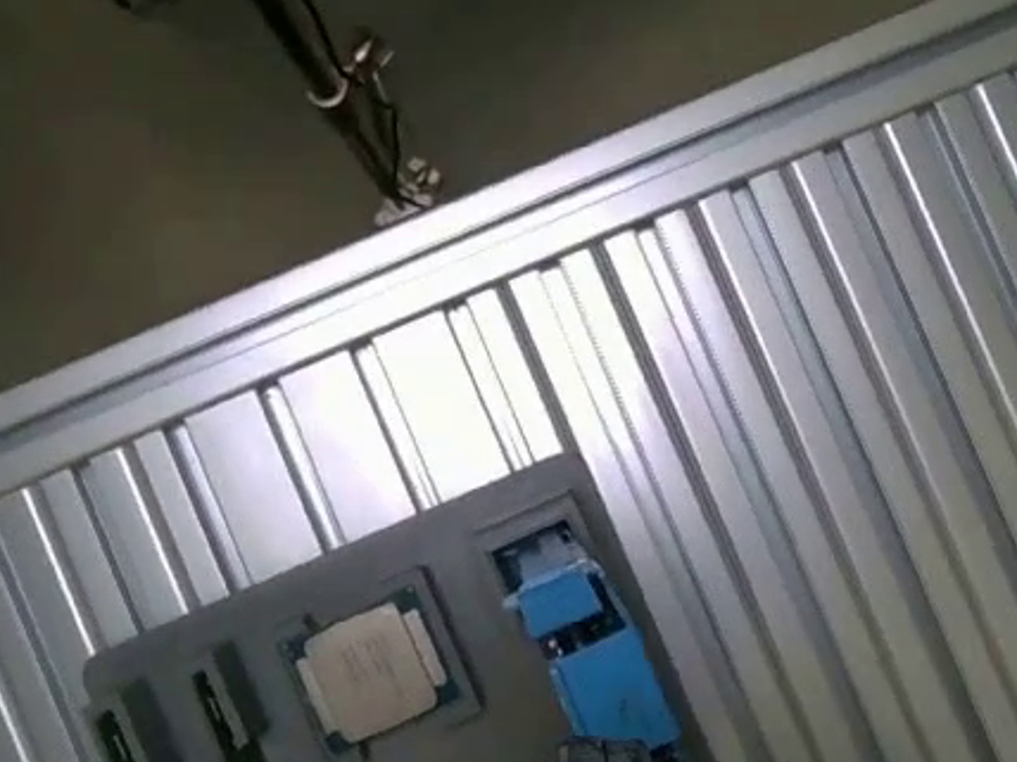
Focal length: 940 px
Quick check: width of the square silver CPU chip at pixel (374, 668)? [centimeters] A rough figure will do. 5 centimeters
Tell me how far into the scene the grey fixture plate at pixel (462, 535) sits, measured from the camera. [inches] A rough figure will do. 14 inches
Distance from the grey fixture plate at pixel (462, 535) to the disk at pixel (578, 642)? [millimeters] 156 millimeters
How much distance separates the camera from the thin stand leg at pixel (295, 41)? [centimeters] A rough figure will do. 45 centimeters
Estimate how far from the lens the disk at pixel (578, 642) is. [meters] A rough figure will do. 0.20 meters
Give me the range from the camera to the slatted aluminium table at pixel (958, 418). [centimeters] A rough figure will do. 36 centimeters
